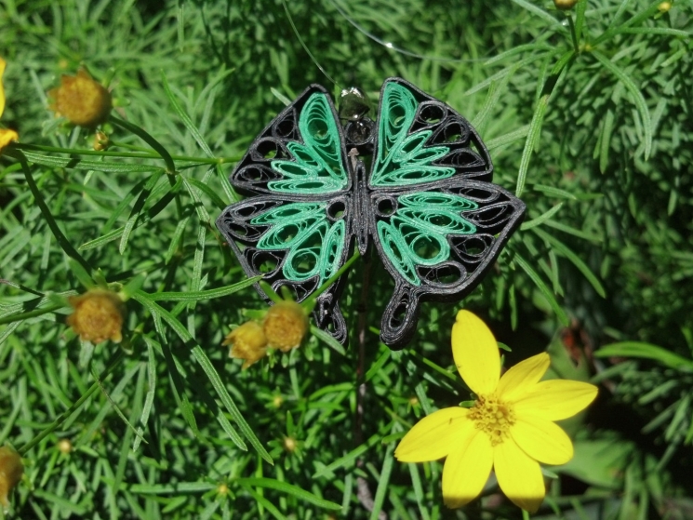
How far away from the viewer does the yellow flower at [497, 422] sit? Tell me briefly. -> In camera coordinates, the yellow flower at [497, 422] has a depth of 8.8 inches.
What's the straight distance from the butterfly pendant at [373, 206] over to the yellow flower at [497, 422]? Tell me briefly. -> distance from the butterfly pendant at [373, 206] to the yellow flower at [497, 422] is roughly 2.1 inches
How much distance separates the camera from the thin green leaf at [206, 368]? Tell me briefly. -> The distance from the camera to the thin green leaf at [206, 368] is 8.5 inches.
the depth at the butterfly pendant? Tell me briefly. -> Along the camera's viewing axis, the butterfly pendant is 8.7 inches out.
